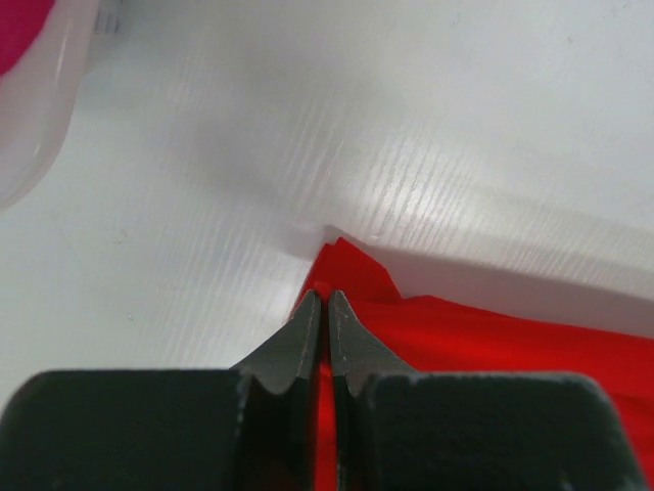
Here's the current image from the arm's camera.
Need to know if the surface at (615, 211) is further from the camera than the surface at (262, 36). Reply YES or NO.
YES.
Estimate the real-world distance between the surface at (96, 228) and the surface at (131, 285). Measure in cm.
Around 3.2 cm.
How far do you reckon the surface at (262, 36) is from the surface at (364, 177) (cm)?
Around 7.2 cm.
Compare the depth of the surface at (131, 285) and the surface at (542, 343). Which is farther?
The surface at (542, 343).
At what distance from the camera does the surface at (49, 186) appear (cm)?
Around 17.8 cm.
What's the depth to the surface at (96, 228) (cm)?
Around 18.6 cm.
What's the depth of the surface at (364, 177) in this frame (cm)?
Around 18.4 cm.
